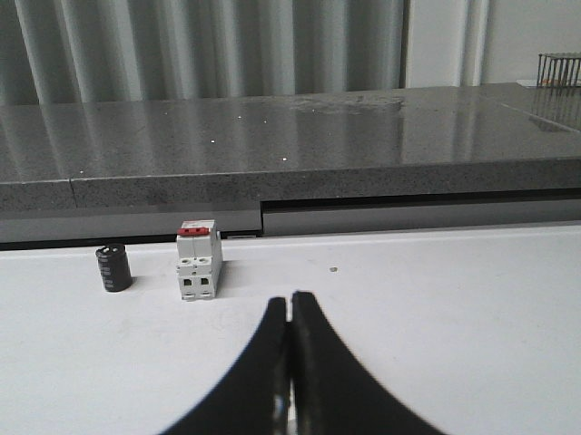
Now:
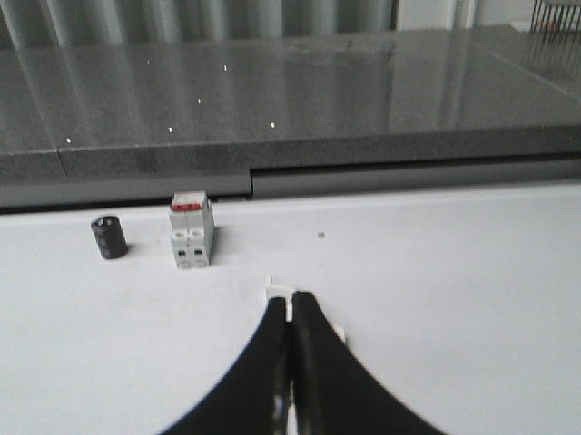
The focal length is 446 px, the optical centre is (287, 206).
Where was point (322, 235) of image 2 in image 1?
[335, 269]
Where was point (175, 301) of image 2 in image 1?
[178, 331]
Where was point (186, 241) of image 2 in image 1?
[192, 268]
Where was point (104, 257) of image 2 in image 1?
[107, 290]
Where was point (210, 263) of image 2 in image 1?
[216, 295]
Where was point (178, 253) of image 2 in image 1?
[183, 282]
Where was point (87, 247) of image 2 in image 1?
[90, 279]
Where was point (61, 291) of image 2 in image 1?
[59, 320]
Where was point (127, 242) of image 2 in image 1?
[132, 274]
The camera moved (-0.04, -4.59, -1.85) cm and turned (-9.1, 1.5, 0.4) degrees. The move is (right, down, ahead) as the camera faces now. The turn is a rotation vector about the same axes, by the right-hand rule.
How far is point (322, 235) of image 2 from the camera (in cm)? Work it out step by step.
In image 1: (335, 269)
Lens distortion: small
With the camera's turn undone = (335, 269) rotated by (9.1, -1.5, -0.4) degrees = (323, 197)
Parallax in y = 197 − 235 = -38 px
Pixels from centre = 197 − 206 = -9 px
Depth = (focal length × move down − pixels from centre × move ahead) ÷ parallax = (446 × (-4.59) − (-9) × (-1.85)) ÷ (-38) = (-2047.14 − 16.65) ÷ (-38) = -2063.79 ÷ (-38) = 54.3 cm
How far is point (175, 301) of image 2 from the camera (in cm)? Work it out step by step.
In image 1: (178, 331)
Lens distortion: small
With the camera's turn undone = (178, 331) rotated by (9.1, -1.5, -0.4) degrees = (170, 259)
Parallax in y = 259 − 301 = -42 px
Pixels from centre = 259 − 206 = 53 px
Depth = (focal length × move down − pixels from centre × move ahead) ÷ parallax = (446 × (-4.59) − 53 × (-1.85)) ÷ (-42) = (-2047.14 − (-98.05)) ÷ (-42) = -1949.09 ÷ (-42) = 46.4 cm
